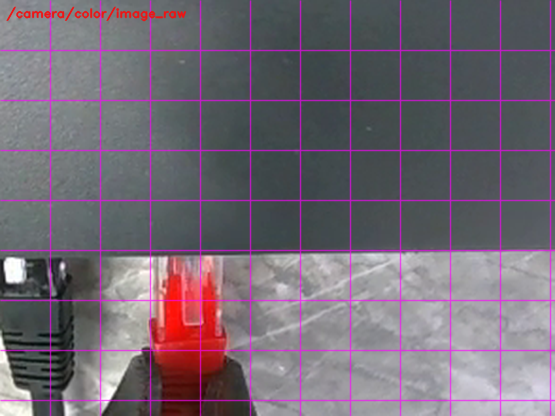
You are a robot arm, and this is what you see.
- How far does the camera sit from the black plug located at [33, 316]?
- ~5.1 inches
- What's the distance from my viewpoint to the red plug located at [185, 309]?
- ~5.2 inches
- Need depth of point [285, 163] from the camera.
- ~4.3 inches
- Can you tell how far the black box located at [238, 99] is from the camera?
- ~4.1 inches
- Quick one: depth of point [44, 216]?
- ~4.4 inches
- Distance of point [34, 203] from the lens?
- ~4.3 inches
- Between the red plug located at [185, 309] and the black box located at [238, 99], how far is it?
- ~1.8 inches
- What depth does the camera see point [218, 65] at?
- ~4.0 inches
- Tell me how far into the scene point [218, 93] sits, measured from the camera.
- ~4.1 inches
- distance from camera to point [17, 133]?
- ~4.1 inches
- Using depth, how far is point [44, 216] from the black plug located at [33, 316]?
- ~1.1 inches
